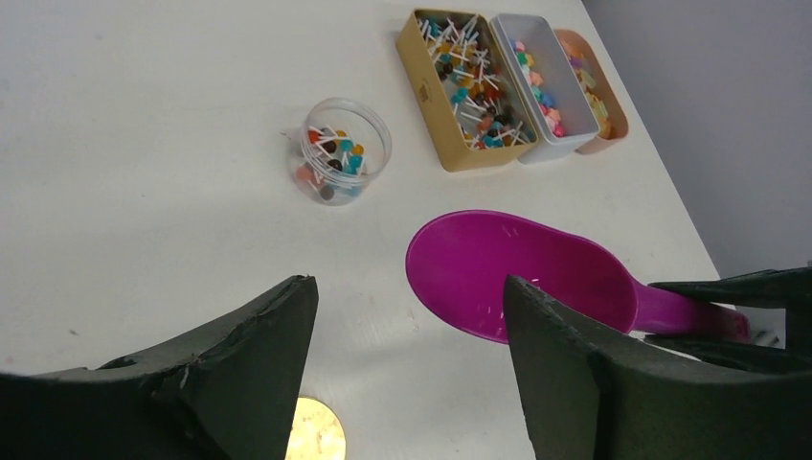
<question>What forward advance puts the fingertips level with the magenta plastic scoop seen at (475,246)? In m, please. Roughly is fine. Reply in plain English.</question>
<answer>The axial distance from the jaws to the magenta plastic scoop seen at (475,246) is 0.03 m.</answer>
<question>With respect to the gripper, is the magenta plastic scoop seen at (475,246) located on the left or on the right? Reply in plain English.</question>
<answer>From the hand's current position, the magenta plastic scoop seen at (475,246) is to the right.</answer>
